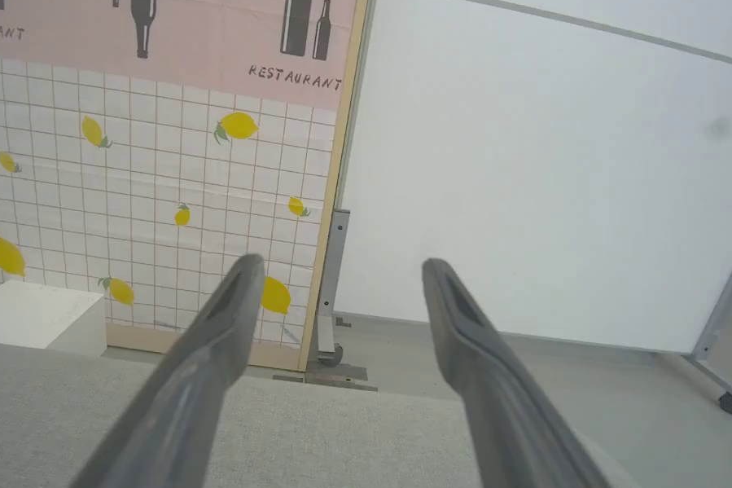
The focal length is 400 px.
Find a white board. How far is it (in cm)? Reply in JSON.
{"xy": [573, 151], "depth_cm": 95.2}
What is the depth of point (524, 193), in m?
0.988
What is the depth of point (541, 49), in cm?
87.8
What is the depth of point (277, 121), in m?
0.775
